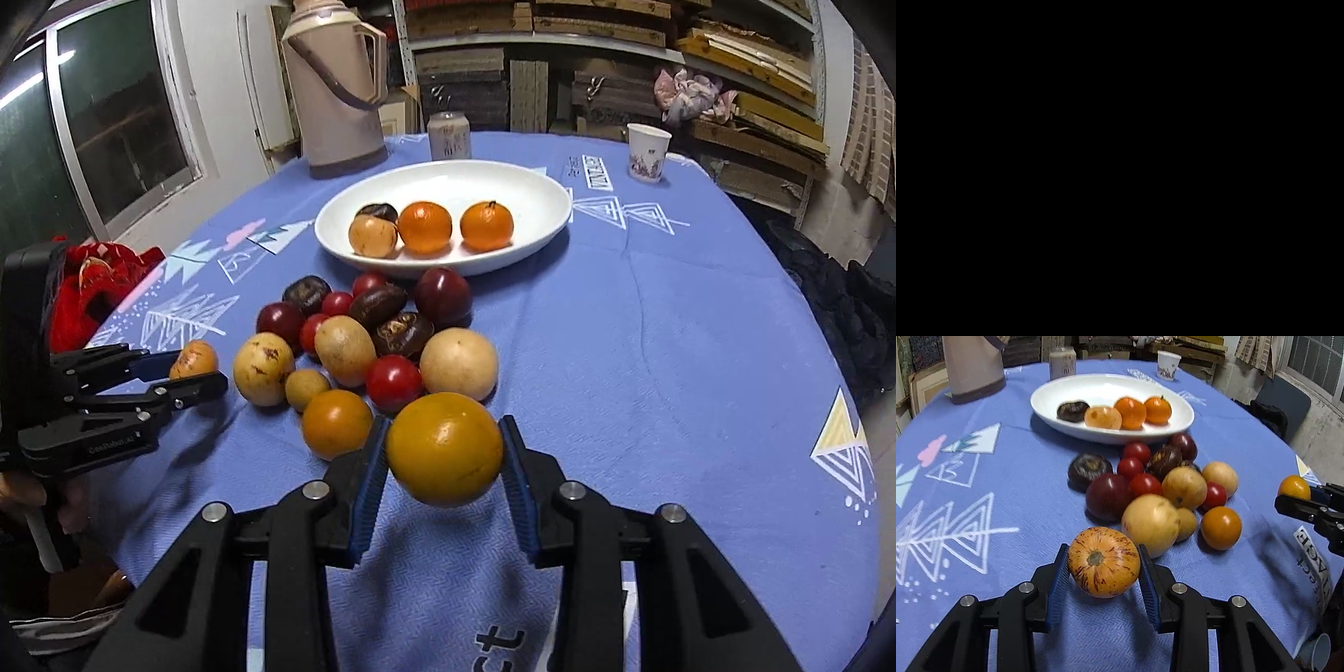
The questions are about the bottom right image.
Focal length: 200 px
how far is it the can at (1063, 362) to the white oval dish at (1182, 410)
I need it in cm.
About 28.9 cm.
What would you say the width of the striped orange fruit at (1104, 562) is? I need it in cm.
About 3.9 cm.
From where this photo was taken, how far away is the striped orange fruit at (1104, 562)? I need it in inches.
About 3.8 in.
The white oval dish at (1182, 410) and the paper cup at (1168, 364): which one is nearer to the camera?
The white oval dish.
